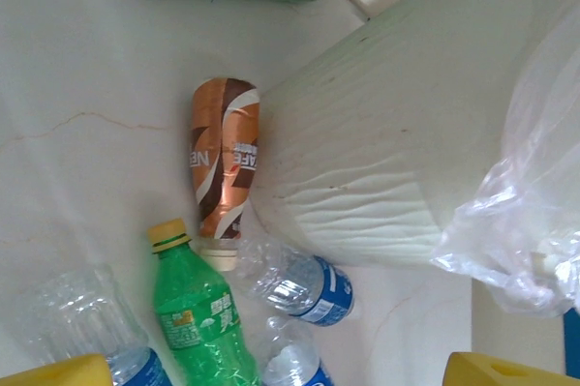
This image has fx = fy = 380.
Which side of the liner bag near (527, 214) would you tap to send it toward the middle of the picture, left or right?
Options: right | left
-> right
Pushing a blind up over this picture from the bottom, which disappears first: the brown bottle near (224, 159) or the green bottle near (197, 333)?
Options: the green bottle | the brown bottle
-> the green bottle
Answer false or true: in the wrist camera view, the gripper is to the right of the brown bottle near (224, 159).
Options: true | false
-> true
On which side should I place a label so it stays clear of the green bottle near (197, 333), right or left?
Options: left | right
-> right
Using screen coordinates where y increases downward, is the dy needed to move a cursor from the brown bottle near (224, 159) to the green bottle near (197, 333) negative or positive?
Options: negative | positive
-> positive
